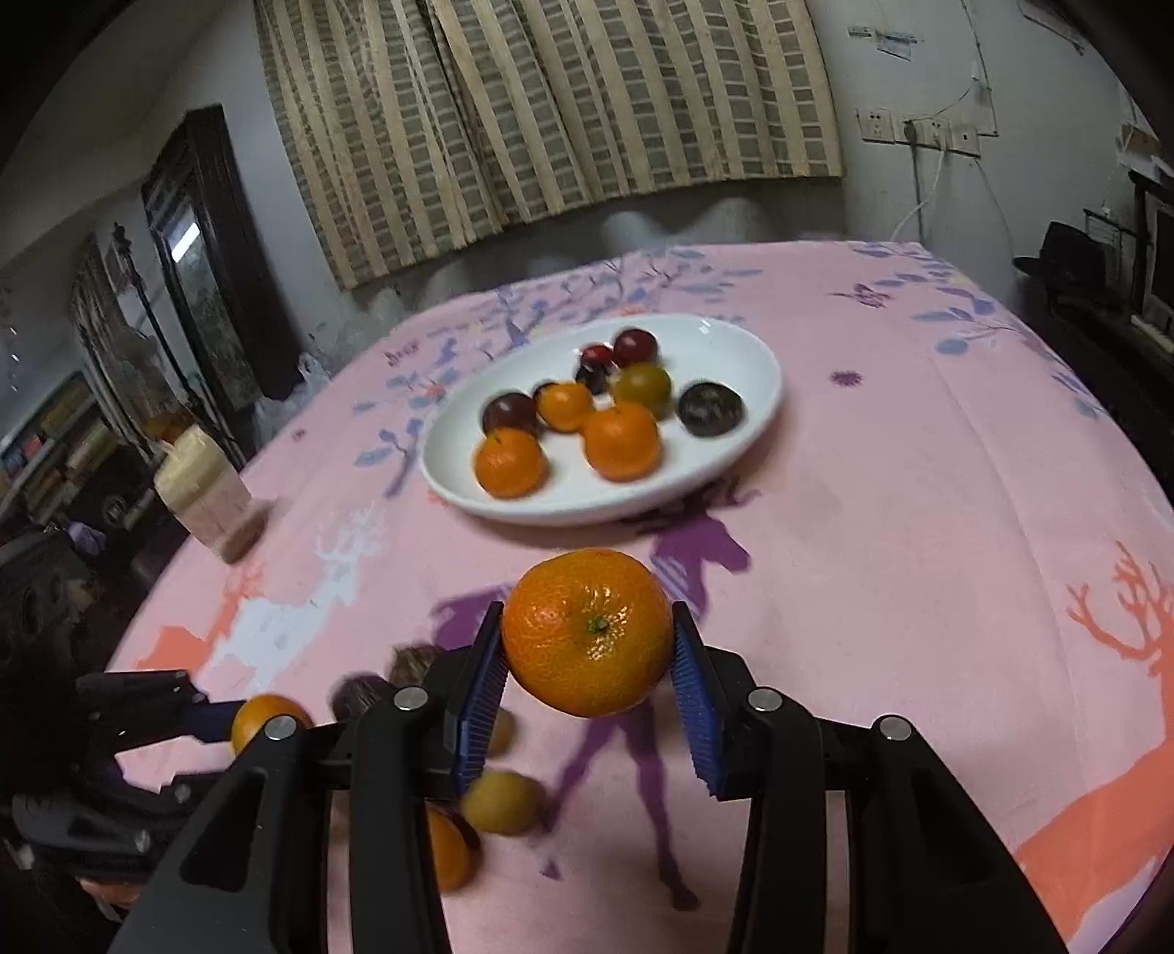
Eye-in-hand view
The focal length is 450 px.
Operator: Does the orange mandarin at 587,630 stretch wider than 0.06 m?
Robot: no
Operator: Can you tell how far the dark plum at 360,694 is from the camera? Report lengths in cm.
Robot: approximately 16.1 cm
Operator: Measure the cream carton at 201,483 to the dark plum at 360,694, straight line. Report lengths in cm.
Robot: approximately 29.9 cm
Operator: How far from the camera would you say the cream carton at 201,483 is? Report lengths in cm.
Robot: approximately 29.3 cm
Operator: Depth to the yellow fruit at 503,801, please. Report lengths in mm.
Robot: approximately 131 mm
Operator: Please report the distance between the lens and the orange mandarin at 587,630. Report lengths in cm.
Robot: approximately 9.8 cm
